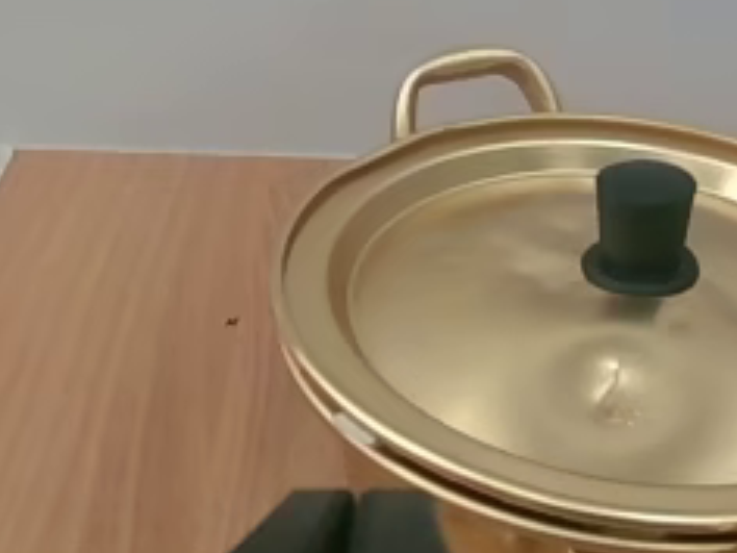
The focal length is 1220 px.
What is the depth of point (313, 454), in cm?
34.3
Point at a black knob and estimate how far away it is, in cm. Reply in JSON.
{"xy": [644, 198], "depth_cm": 27.6}
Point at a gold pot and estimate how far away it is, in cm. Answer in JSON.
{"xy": [688, 382], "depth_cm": 26.2}
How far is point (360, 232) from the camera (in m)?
0.310
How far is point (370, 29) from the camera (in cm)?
47.1
